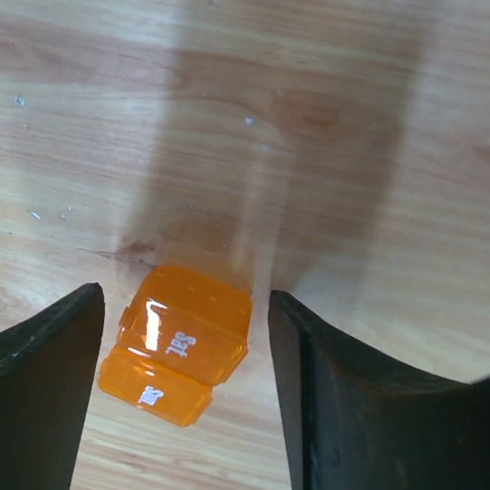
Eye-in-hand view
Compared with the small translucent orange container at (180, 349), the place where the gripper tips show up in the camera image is higher.
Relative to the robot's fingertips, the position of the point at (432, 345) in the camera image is lower.
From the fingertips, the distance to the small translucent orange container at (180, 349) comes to 1.9 cm.
